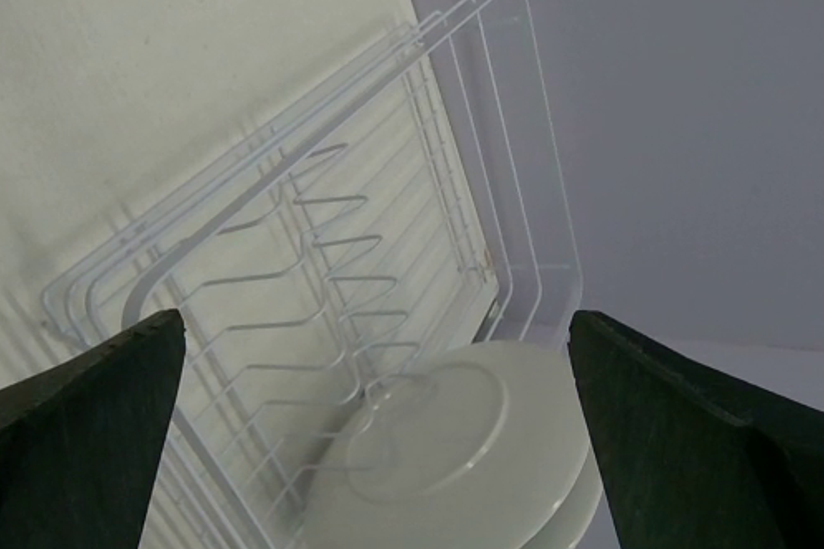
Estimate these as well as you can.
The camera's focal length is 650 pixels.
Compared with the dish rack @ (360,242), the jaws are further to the right in the image.
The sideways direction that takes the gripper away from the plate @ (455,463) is left.
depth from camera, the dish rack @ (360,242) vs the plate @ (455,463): farther
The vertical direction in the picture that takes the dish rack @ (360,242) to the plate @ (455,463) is down.
